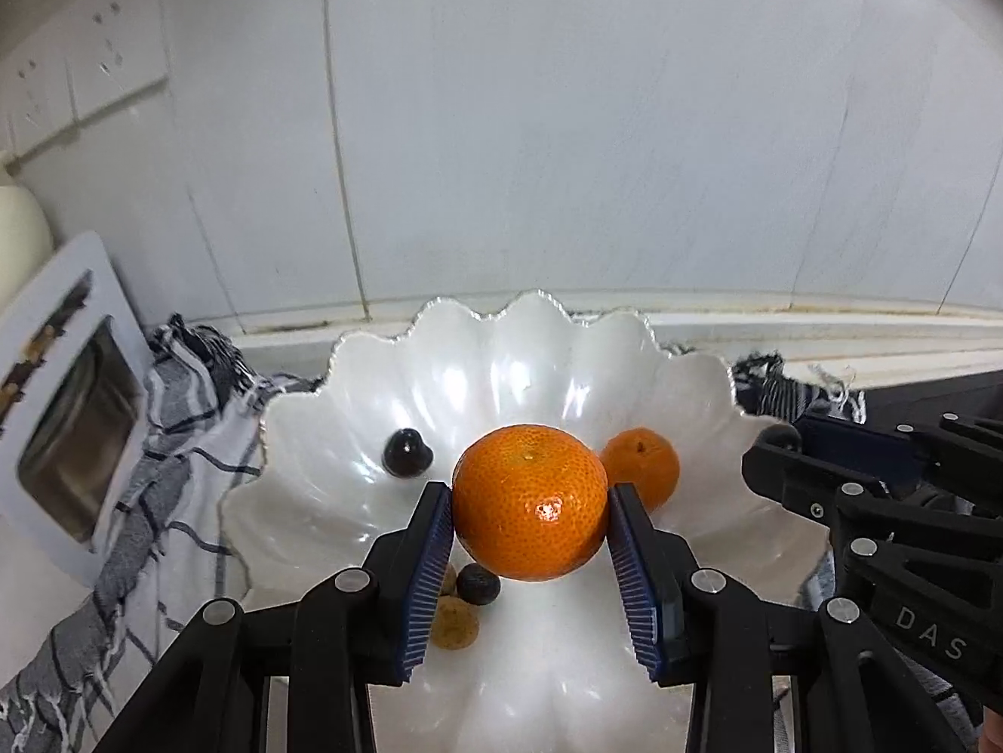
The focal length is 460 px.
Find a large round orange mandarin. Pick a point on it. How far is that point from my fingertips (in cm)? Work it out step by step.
Where the fingertips would meet: at (528, 495), depth ≈ 13.1 cm
Large round orange mandarin: at (527, 494), depth ≈ 10.7 cm
Ahead = object depth − fingertip depth = 10.7 − 13.1 = -2.4 cm
Right of the fingertips ≈ 0.0 cm
Down from the fingertips ≈ -0.7 cm
Straight-line distance = √(ahead² + right² + down²) = √((-2.4)² + 0.0² + (-0.7)²) = 2.5 cm
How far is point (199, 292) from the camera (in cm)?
27.7
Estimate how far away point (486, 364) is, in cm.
29.6
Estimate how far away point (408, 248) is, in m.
0.28
